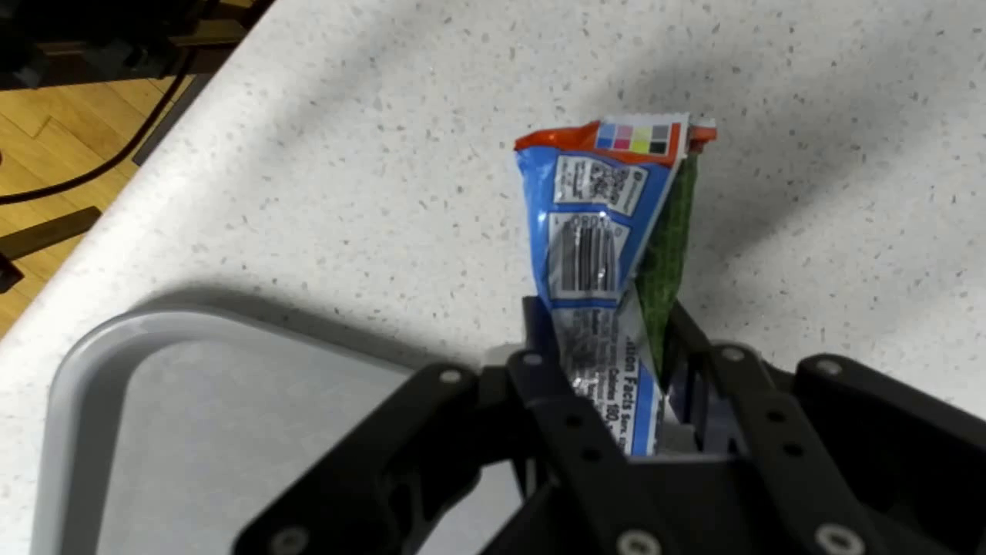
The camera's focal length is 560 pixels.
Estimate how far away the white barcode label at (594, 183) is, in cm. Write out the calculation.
True span ≈ 2.2 cm
Edge pixels: (555, 177), (641, 192)
Apparent span = √((641 − 555)² + (192 − 177)²) = 87 px
Distance from the camera = focal length × true span ÷ apparent span = 560 × 2.2 ÷ 87 = 14.2 cm
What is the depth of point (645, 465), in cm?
9.2
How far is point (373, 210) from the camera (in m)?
0.207
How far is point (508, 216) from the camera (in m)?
0.210
